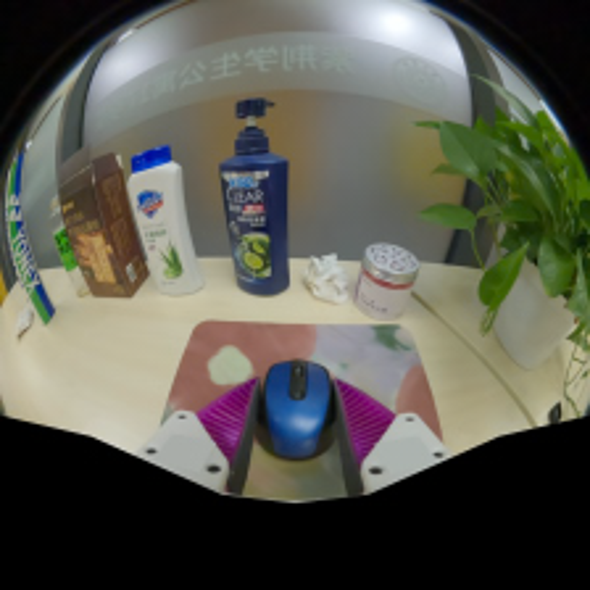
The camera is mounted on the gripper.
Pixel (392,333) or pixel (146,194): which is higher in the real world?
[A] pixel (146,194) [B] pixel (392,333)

A

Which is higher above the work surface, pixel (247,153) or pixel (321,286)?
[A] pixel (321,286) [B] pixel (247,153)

B

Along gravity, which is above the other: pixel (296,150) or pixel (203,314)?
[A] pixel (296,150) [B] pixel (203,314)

A

